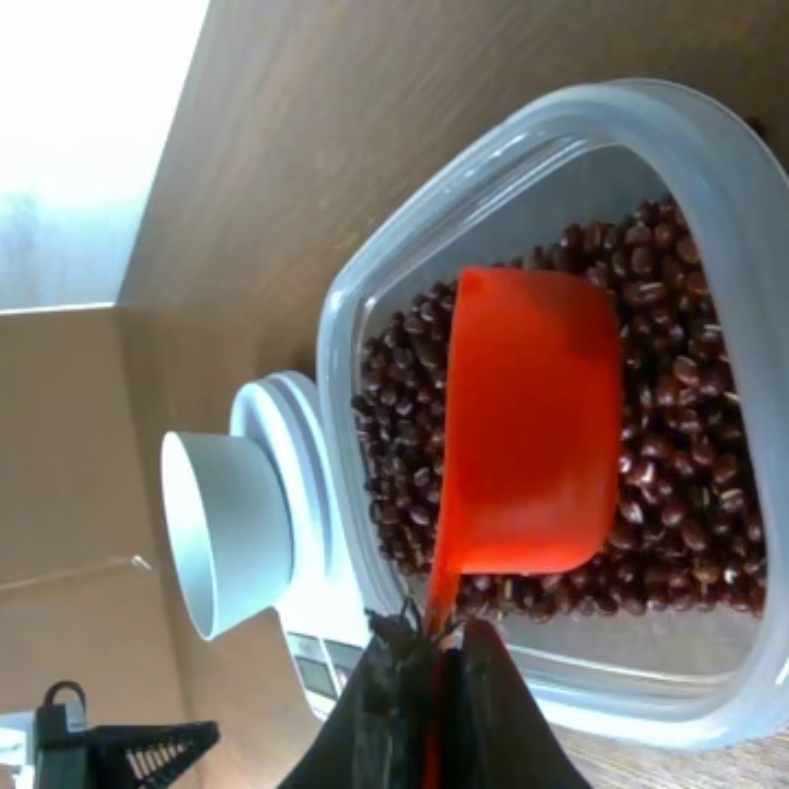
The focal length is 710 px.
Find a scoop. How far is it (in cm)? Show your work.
Position in the image: (535, 342)
Opposite edges: (445, 448), (613, 463)
Span in pixels = √((613 - 445)² + (463 - 448)²) = 169 px
Actual span ≈ 3.0 cm
Distance = focal length × actual span / span in pixels = 710 × 3.0 / 169 = 12.6 cm
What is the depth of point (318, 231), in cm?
40.8
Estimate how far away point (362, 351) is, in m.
0.22
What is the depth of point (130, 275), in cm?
99.9
